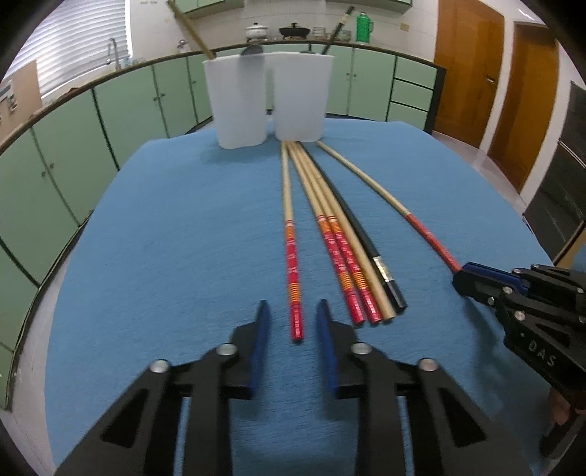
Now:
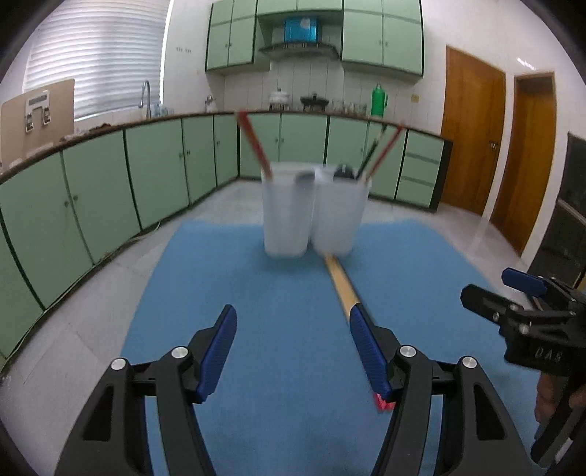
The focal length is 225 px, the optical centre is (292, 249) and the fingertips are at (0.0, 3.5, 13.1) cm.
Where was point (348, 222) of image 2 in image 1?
[308, 101]
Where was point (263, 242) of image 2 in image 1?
[217, 138]
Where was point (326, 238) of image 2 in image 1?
[286, 123]
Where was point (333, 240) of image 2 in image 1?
[294, 124]
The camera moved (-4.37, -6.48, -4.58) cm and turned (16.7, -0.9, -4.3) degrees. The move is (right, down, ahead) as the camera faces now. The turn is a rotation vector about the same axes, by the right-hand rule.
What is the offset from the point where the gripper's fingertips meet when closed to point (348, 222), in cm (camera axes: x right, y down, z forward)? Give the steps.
Same point in image 1: (308, 101)
Lens distortion: too large to triangulate
Depth by eye ~ 31.5 cm
Right of the camera = (x - centre x) * depth / focal length = (348 - 292) * 31.5 / 225 = 7.8 cm
Down from the camera = (y - centre y) * depth / focal length = (222 - 249) * 31.5 / 225 = -3.8 cm
From the fingertips = (right, down, depth) - fingertips = (7.8, -3.8, 31.5) - (0.0, 3.5, 13.1) = (7.8, -7.3, 18.4) cm
Between the fingers? no
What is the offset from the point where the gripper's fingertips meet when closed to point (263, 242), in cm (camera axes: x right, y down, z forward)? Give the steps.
Same point in image 1: (217, 138)
Lens distortion: too large to triangulate
Depth by eye ~ 37.2 cm
Right of the camera ~ -5.0 cm
Down from the camera ~ -1.2 cm
From the fingertips = (right, down, depth) - fingertips = (-5.0, -1.2, 37.2) - (0.0, 3.5, 13.1) = (-5.0, -4.7, 24.1) cm
Between the fingers? no
